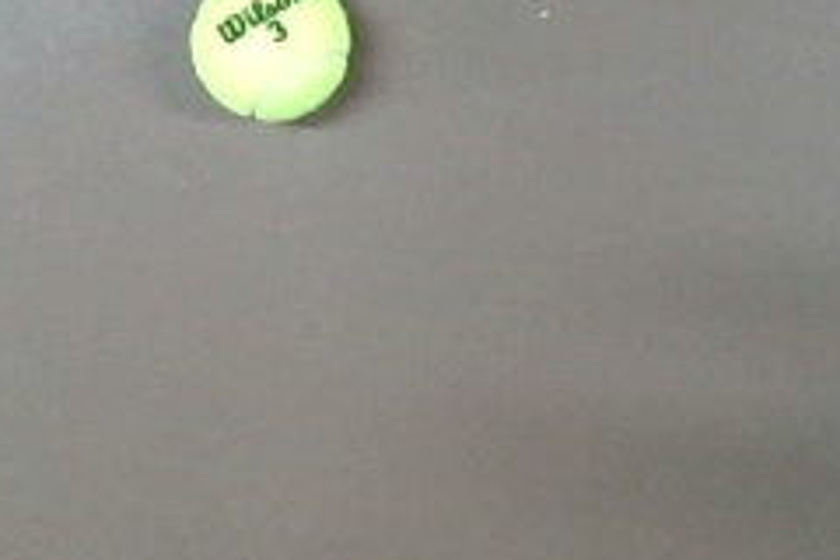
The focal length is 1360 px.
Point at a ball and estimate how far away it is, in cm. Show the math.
Location: (271, 33)
Edge pixels: (190, 42), (351, 42)
Apparent size = 351 - 190 = 161 px
True size: about 6.8 cm
Distance = focal length * true size / apparent size = 1360 * 6.8 / 161 = 57.4 cm
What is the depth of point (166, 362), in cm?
64.1
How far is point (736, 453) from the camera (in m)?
0.626
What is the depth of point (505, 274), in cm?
62.8
